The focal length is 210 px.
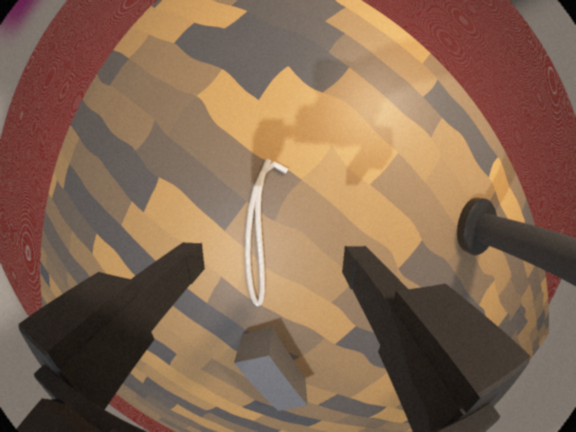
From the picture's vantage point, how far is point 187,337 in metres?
0.282

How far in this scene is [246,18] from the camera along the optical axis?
20.4 cm

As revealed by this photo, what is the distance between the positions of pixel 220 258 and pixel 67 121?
7.022 feet

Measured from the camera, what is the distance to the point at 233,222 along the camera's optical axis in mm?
251

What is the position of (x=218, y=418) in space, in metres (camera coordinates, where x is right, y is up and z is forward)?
(-0.166, -0.483, 0.329)

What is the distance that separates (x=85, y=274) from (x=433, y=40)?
2.104 m

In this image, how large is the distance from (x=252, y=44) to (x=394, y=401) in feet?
2.364

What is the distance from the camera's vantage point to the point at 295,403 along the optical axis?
9.29 inches

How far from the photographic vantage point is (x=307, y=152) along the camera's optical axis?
0.779ft

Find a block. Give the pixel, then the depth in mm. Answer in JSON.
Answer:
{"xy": [271, 369], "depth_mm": 221}

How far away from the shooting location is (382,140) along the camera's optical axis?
0.768 feet

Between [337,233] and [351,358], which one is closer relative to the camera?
[337,233]

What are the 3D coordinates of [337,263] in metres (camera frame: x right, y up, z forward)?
(0.061, -0.059, 0.259)

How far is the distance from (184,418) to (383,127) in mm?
765

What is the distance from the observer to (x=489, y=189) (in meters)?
0.242

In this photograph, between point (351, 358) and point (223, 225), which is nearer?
point (223, 225)

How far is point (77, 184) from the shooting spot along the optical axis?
0.241 meters

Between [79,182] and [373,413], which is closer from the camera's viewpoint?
[79,182]
